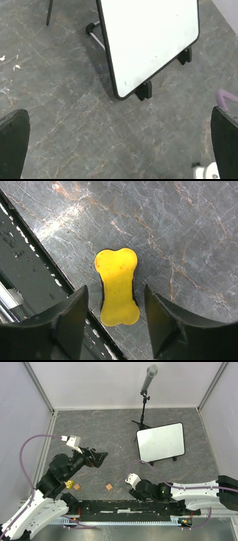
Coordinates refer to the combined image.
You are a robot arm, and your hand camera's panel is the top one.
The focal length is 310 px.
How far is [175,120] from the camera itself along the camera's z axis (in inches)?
22.48

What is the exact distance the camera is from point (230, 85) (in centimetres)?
69.9

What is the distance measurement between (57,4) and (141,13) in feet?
0.543

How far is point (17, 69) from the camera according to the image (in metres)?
0.468

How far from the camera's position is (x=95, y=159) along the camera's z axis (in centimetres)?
46.1

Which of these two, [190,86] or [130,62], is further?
[190,86]

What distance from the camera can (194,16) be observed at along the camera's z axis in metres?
0.639

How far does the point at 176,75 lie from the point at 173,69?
0.045ft

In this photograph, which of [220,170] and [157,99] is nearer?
[220,170]

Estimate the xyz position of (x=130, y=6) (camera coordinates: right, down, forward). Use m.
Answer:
(0.017, -0.126, 0.471)

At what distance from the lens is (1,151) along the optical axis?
114 mm

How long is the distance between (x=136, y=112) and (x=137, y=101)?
0.022 meters

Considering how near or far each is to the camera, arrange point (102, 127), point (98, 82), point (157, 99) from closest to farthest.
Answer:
point (102, 127)
point (98, 82)
point (157, 99)

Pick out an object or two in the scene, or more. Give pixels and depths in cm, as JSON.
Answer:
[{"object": "whiteboard", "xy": [147, 17], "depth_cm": 51.3}]

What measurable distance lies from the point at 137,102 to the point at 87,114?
0.335ft

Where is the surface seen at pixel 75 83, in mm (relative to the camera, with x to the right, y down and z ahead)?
(-70, -10, 504)

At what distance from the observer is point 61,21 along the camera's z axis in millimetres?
550

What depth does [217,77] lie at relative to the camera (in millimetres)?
691
